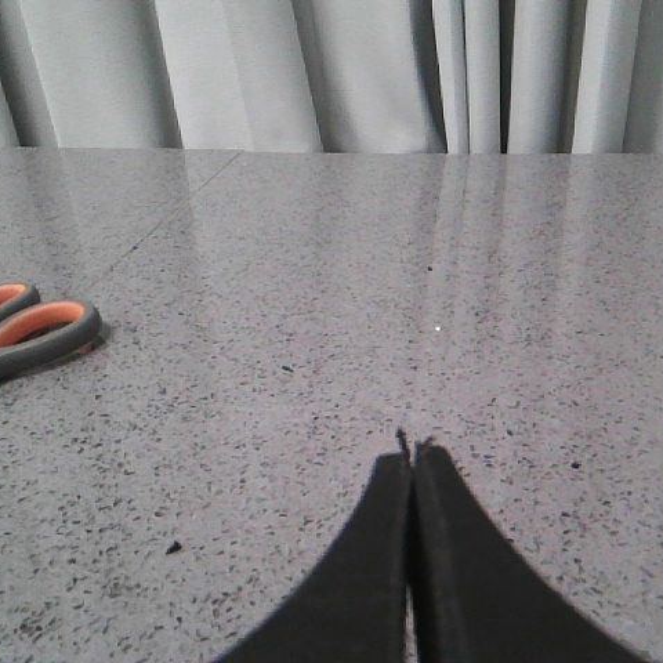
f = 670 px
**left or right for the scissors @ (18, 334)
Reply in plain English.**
To center on the scissors @ (18, 334), the arm must translate left.

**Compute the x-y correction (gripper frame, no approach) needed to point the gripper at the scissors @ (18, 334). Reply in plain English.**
The sideways and vertical offset from the gripper's axis to the scissors @ (18, 334) is 0.175 m left and 0.044 m down.

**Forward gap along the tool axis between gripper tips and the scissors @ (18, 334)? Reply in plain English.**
Only counting the approach direction, the scissors @ (18, 334) are forward of the fingertip plane by 0.187 m.

